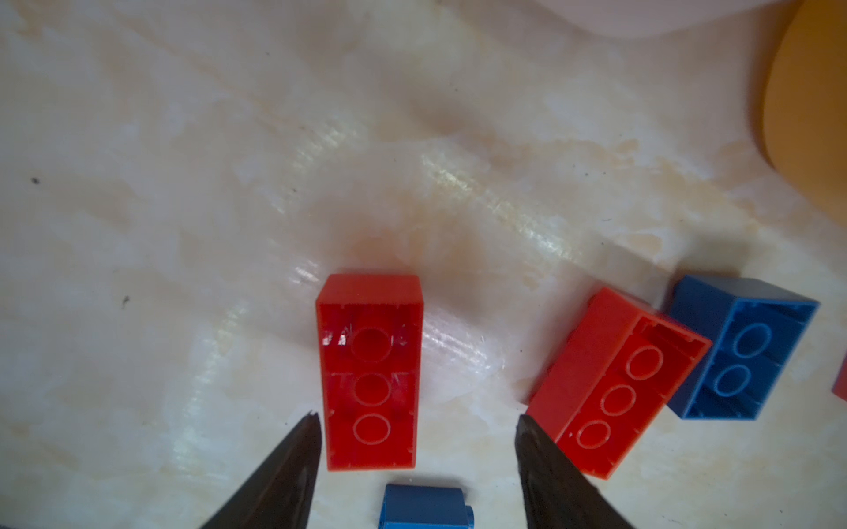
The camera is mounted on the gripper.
> To slide the blue neighbour away from the centre of the photo, which side of it should you push on, left or right?
Left
> To push the blue neighbour off the farther of the photo's left and right edges, which side of it do I poke, right or left?
Right
> If fog creeps into the image from the top edge, which of the blue neighbour or the small blue brick at (424, 508) is swallowed first?
The blue neighbour
